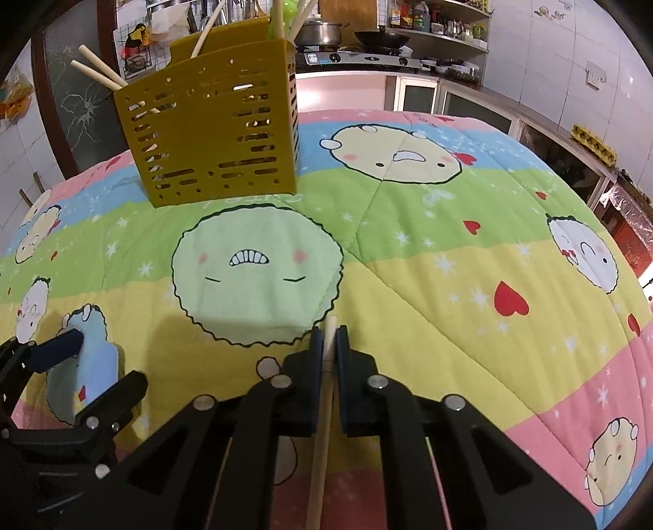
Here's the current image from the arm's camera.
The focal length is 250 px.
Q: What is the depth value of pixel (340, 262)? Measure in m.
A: Around 0.153 m.
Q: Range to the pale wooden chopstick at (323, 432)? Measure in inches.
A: Around 3.6 in.
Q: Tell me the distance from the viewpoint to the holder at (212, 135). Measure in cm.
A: Around 16.1 cm.
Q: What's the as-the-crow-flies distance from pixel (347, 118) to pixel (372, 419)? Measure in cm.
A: Around 34.9 cm.
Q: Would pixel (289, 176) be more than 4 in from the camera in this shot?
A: Yes.
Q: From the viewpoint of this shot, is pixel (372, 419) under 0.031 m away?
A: No.
